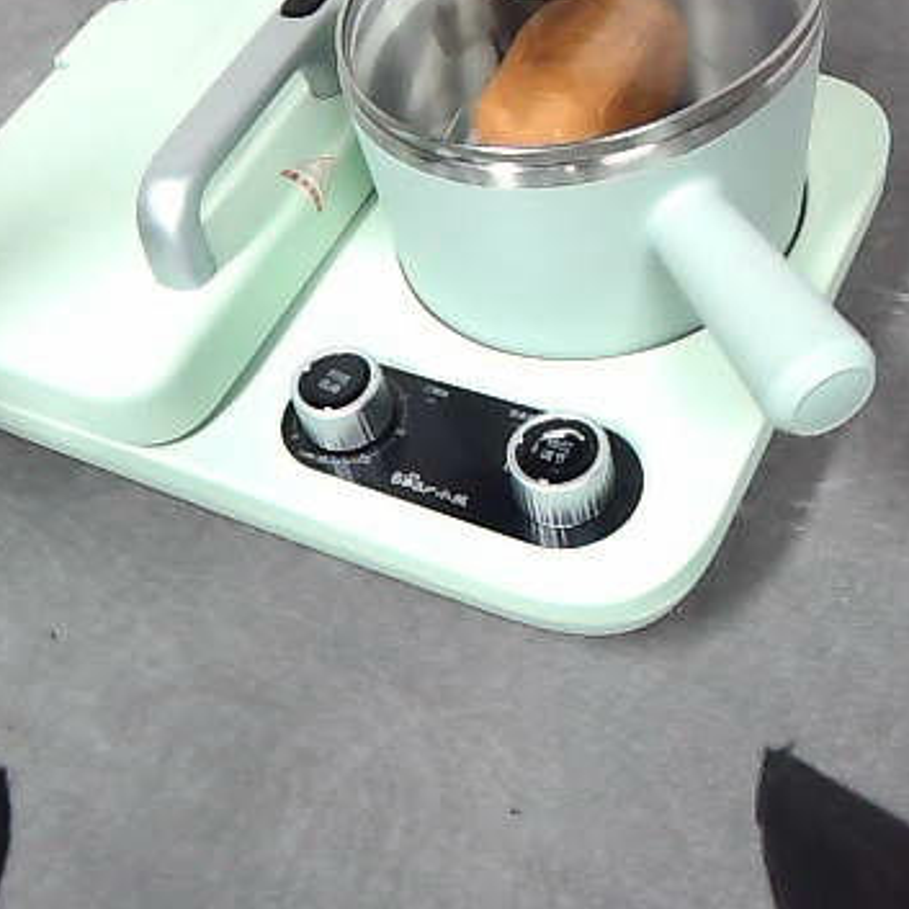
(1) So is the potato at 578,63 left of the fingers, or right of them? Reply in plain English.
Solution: From what I can see, right.
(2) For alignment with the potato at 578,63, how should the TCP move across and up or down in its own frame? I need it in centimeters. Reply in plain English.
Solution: Move 6.3 centimetres to the right and 7.3 centimetres up.
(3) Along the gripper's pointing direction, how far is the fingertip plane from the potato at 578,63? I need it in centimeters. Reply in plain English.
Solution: I'd say 29.2 centimetres.
